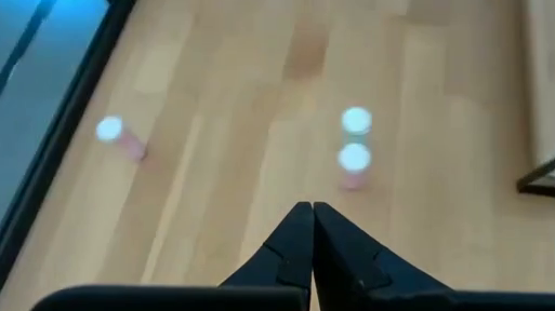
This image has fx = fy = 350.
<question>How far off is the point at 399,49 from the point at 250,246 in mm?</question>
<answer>291 millimeters</answer>
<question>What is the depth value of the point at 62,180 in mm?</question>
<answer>406 millimeters</answer>
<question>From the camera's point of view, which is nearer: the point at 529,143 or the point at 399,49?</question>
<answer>The point at 529,143</answer>
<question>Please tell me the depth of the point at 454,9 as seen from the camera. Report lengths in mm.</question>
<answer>437 millimeters</answer>
